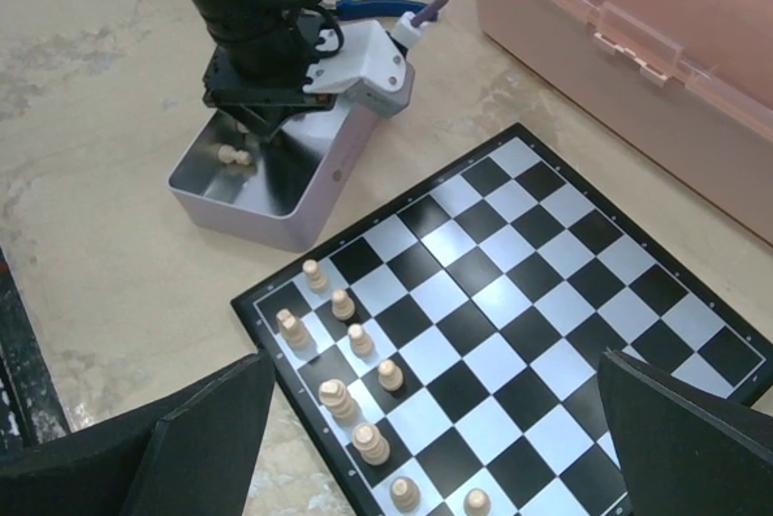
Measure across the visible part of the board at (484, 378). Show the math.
Actual span ≈ 28.4 cm
Edges: (333, 473), (674, 259)
Span in pixels = √((674 - 333)² + (473 - 259)²) = 403 px
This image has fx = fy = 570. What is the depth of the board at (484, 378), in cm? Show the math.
Distance = focal length · actual span / span in pixels = 570 · 28.4 / 403 = 40.2 cm
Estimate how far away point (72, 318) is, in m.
0.44
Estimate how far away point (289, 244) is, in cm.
44.7
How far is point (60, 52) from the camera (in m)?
0.61
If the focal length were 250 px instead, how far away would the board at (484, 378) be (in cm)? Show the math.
Distance = focal length · actual span / span in pixels = 250 · 28.4 / 403 = 17.6 cm
